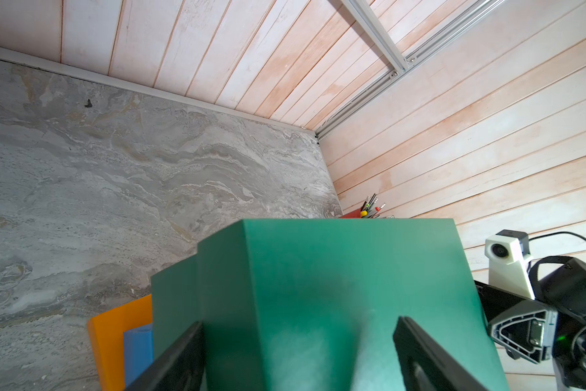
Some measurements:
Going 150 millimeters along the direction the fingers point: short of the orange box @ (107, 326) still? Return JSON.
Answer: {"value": false}
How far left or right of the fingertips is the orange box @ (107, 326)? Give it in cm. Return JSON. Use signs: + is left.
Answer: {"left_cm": 19.6}
